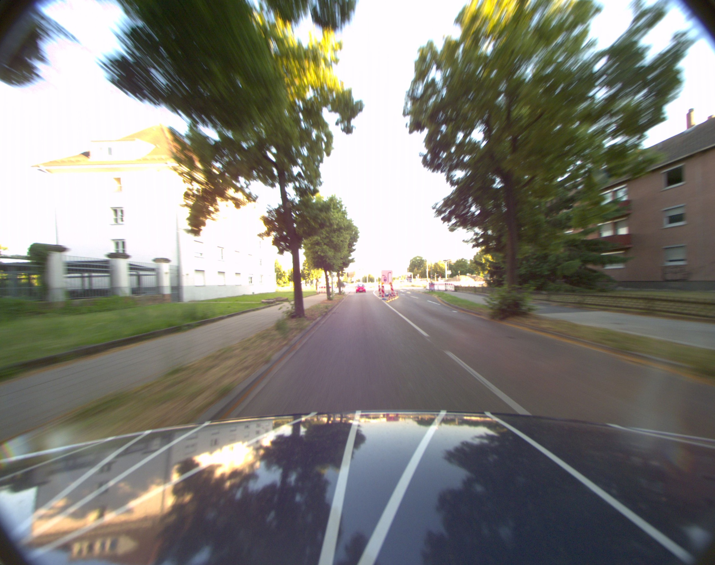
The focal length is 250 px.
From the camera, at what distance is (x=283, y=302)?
21305 millimetres

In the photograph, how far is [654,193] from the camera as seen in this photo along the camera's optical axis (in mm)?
18765

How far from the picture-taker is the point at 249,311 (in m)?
14.5

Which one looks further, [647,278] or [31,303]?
[647,278]

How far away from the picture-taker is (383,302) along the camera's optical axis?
64.6ft

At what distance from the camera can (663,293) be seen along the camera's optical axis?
16304mm

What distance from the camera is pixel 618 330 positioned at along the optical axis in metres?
7.05

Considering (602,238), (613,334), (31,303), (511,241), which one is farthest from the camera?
(602,238)

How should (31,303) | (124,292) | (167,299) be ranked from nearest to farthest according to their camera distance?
(31,303)
(124,292)
(167,299)

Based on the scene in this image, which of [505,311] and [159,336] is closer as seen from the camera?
[159,336]

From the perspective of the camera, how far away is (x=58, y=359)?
522 centimetres

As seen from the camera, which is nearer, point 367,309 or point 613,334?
point 613,334

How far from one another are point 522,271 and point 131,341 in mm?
22869

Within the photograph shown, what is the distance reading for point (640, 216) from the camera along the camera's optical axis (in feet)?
64.9

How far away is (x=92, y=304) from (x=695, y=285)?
3738cm

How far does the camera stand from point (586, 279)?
18.4 meters

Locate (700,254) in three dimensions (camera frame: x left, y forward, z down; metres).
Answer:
(-22.34, 16.43, -1.99)

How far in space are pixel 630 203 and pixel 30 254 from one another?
1533 inches

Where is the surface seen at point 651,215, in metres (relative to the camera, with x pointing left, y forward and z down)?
(-22.20, 19.03, -5.31)

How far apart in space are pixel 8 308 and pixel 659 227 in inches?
1504

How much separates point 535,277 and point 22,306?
3025 centimetres

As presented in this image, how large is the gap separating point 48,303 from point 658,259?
3810cm

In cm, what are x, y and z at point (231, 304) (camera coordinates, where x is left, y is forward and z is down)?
(943, 1857, 142)
